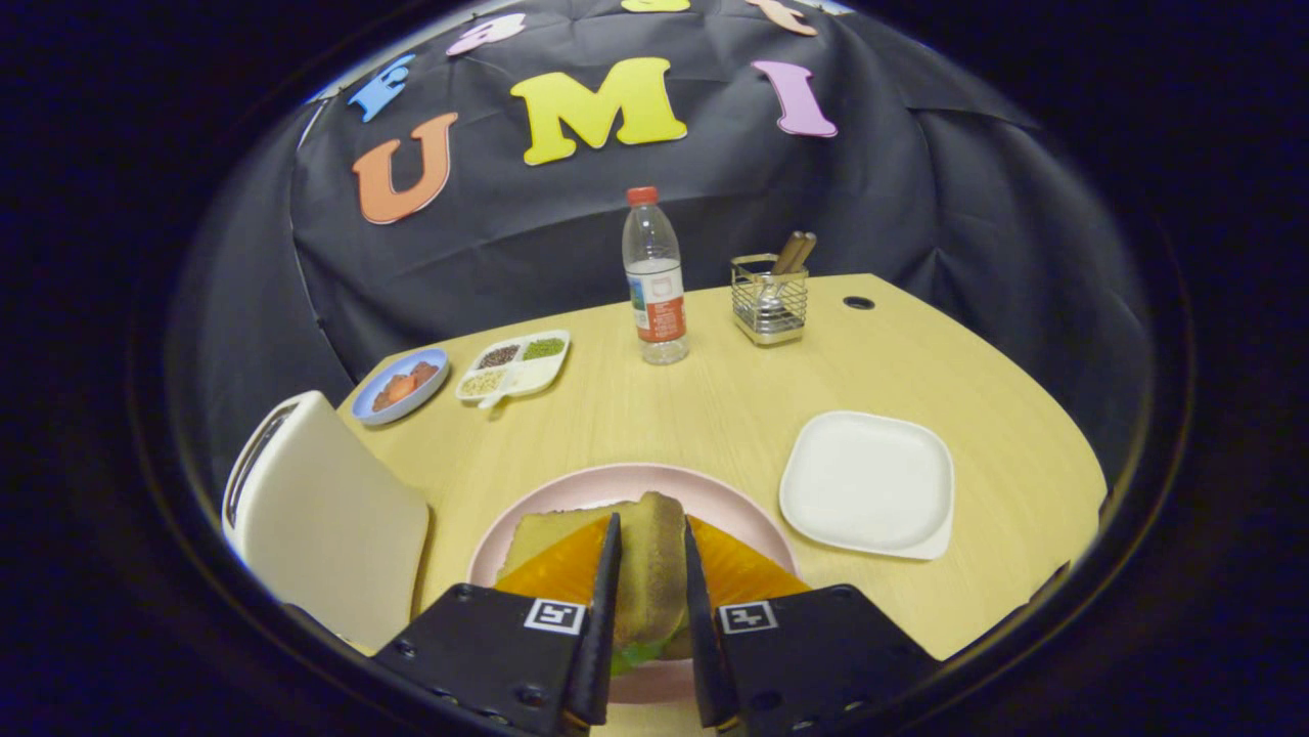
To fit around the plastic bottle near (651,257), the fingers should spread 5.8 cm.
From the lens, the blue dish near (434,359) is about 48.0 cm away.
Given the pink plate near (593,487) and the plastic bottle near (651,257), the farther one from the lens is the plastic bottle.
